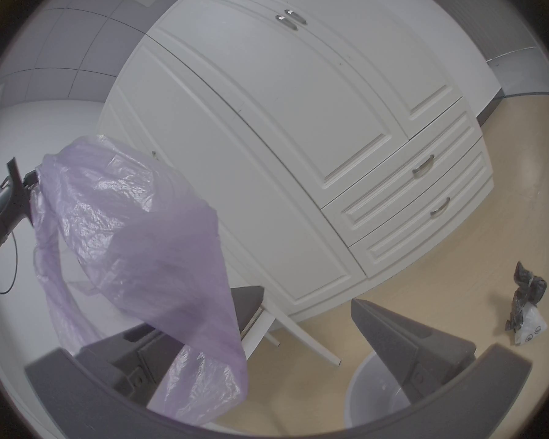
How far away does point (347, 88) sit from the point where this was shot? Tell me briefly.
The depth is 39.3cm.

If you measured from the camera, how much farther would point (198, 165) be than point (360, 357)? Tell me briefly.
About 18.3cm.

From the camera, how far is point (393, 177)? Tell me briefly.
It's roughly 45.0cm from the lens.

Along the viewing direction, how far away is point (377, 150)? Tell me briefly.
Depth: 43.8cm.

Point (407, 304) is how far from the camera? Tell me briefly.
Roughly 42.0cm.

What depth would a depth sensor at the camera report for point (335, 254)? Tell me briefly.
It's 57.7cm away.

